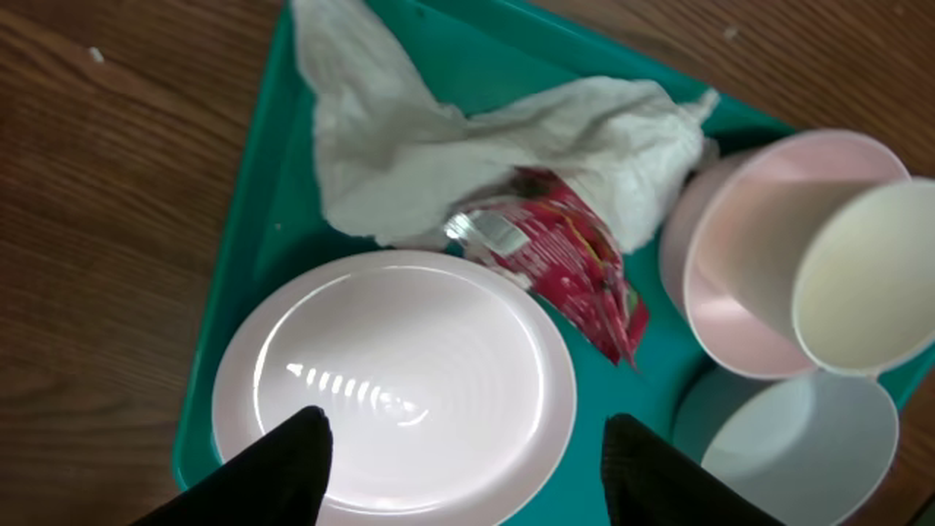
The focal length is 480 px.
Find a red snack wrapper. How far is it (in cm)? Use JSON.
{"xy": [531, 233], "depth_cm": 20.6}
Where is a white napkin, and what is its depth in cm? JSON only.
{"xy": [406, 155], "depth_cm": 19.7}
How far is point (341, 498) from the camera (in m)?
0.275
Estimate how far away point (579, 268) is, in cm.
21.5
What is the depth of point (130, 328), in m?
0.235
